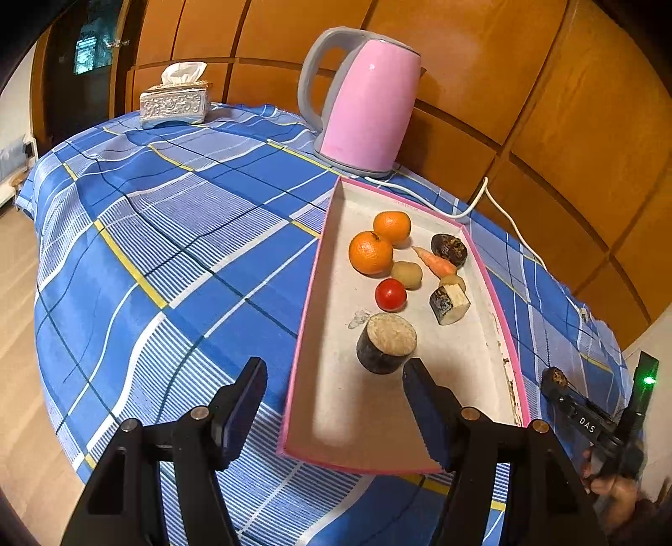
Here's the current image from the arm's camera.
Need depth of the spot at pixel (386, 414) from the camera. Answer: 15.5cm
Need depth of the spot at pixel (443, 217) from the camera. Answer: 31.9cm
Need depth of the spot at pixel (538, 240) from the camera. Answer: 45.4cm
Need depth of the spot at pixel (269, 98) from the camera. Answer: 55.0cm
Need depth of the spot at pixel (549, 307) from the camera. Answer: 35.4cm
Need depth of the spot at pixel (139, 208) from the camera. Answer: 21.4cm
